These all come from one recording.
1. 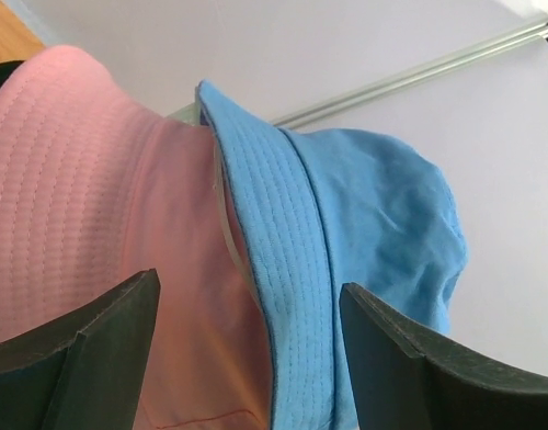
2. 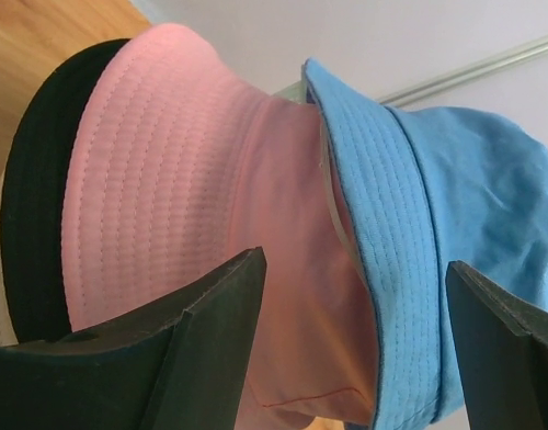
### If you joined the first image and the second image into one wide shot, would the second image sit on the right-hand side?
no

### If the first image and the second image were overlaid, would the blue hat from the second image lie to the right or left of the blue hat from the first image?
right

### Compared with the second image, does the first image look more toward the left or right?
right

